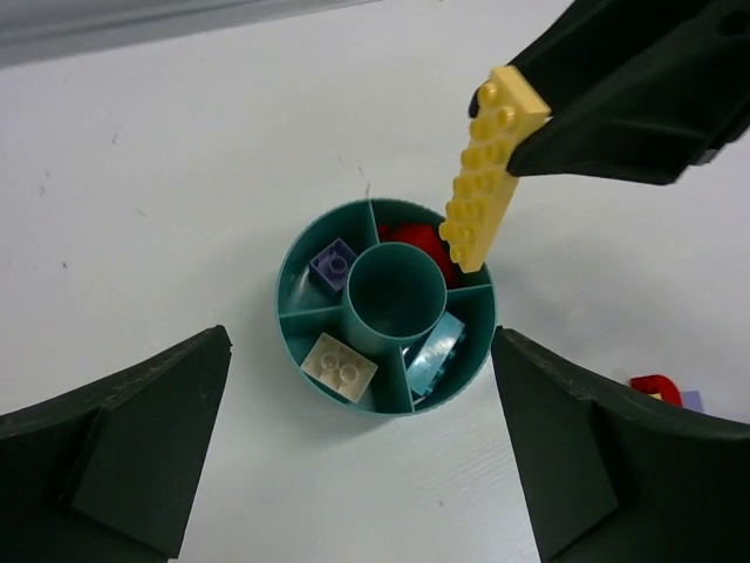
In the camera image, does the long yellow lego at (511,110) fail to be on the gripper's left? Yes
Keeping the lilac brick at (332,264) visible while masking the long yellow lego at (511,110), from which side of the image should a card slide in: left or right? Right
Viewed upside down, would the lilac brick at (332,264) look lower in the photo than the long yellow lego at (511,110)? No
